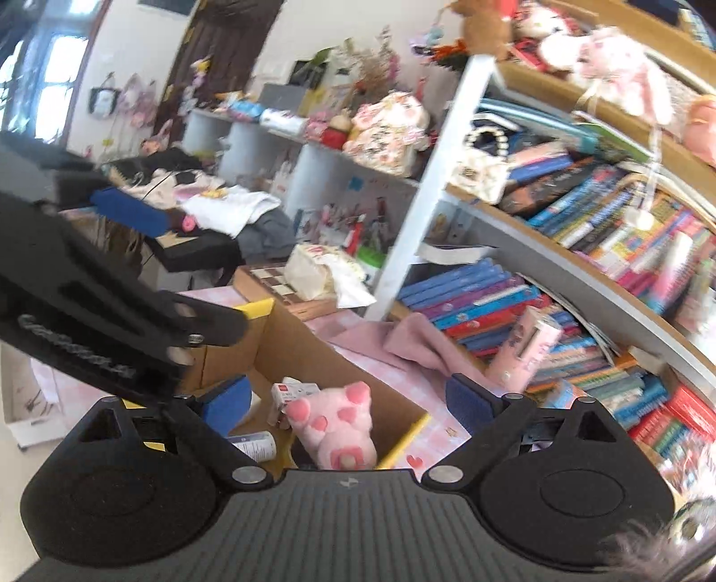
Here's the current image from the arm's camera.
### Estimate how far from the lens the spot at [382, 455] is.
Approx. 0.344 meters.

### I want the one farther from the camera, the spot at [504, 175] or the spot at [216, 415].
The spot at [504, 175].

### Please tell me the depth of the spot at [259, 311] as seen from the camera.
Approx. 0.399 meters.

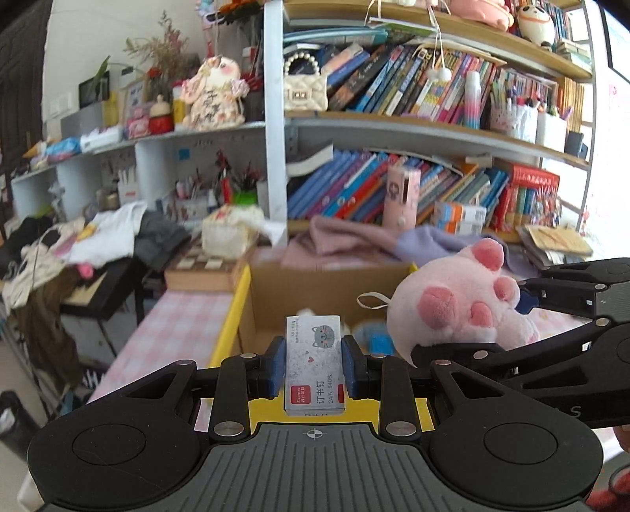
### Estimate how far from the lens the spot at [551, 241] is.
Approx. 0.569 meters.

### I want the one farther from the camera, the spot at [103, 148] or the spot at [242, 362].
The spot at [103, 148].

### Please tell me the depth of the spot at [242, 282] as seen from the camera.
Approx. 0.360 meters.

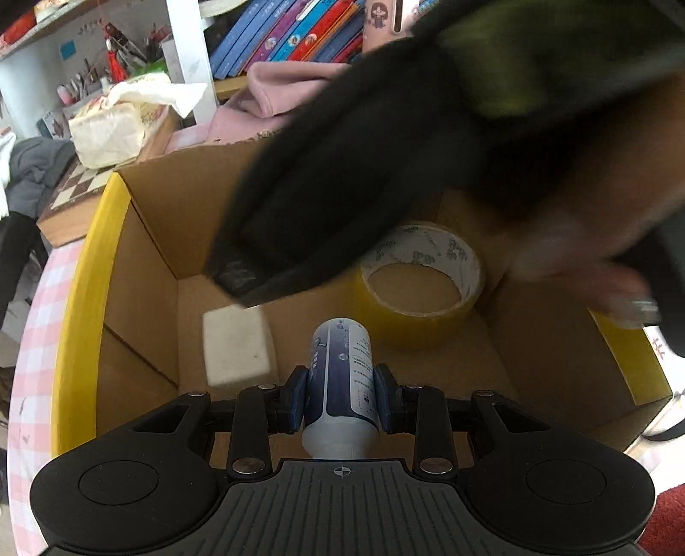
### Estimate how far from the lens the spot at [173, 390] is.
Approx. 0.184 meters.

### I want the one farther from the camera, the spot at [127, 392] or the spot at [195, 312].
The spot at [195, 312].

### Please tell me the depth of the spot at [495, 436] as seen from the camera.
Approx. 0.067 meters.

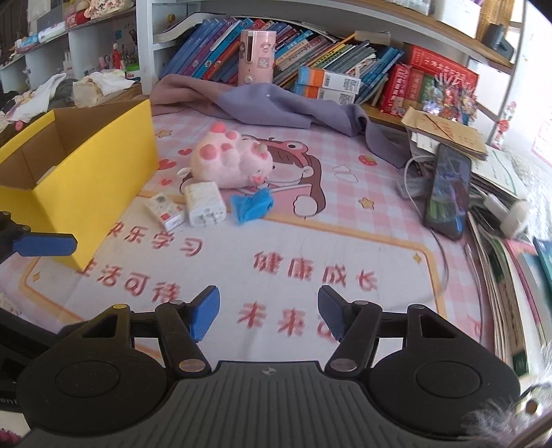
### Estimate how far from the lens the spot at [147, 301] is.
Approx. 0.225 meters.

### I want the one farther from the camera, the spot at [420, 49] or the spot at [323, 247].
The spot at [420, 49].

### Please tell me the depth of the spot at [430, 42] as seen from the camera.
Approx. 0.504 meters.

